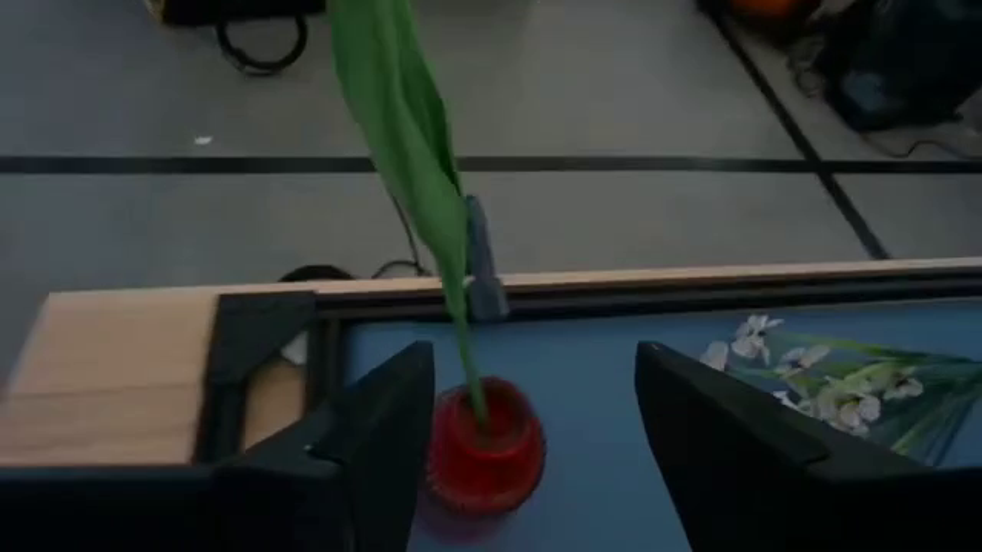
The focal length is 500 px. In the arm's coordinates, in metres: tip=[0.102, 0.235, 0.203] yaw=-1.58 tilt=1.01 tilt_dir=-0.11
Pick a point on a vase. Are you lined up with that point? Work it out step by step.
Vase: at (484, 450)
Spot straight below the gripper: (476, 501)
Offset right in the picture ≈ 0.001 m
Offset up in the picture ≈ 0.017 m
Picture right, in the arm's axes = (cos(yaw), sin(yaw)) = (cos(-1.58), sin(-1.58)) = (-0.009, -1.000)
Picture up, in the arm's axes = (-sin(yaw), cos(yaw)) = (1.000, -0.009)
Move = offset right × picture right + offset up × picture up = 0.001 × (-0.009, -1.000) + 0.017 × (1.000, -0.009) = (0.017, -0.001) m
Goal = tip + move = (0.102, 0.235) + (0.017, -0.001) = (0.119, 0.234) m
Length of the move = √(0.017² + (-0.001)²) = 0.017 m
Lined up (within 0.02 m)? 0.017 < 0.02, so yes
